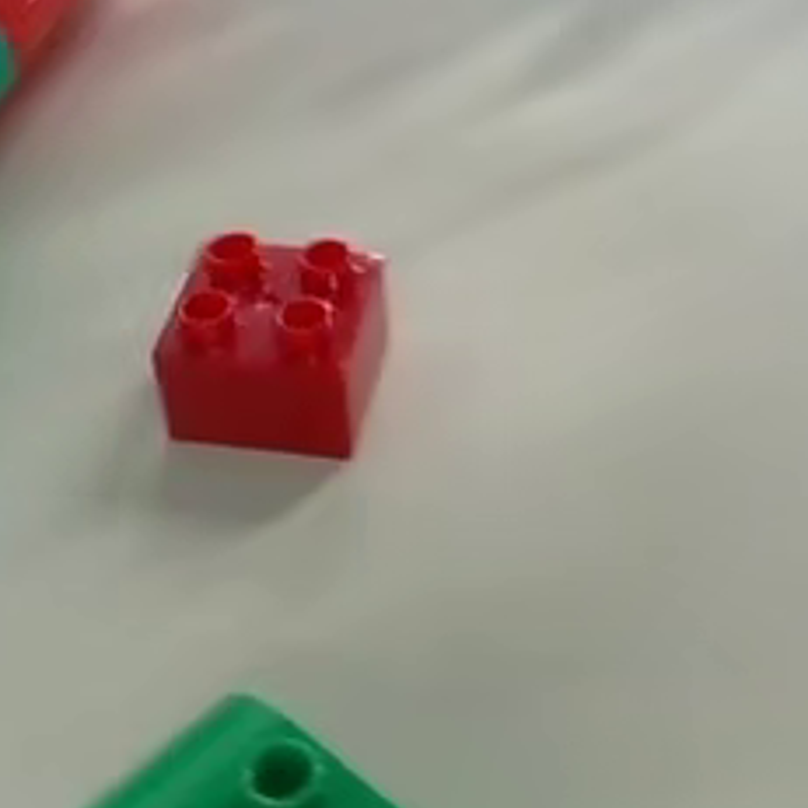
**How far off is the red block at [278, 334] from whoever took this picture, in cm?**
~20.9 centimetres

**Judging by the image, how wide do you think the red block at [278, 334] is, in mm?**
~35 millimetres

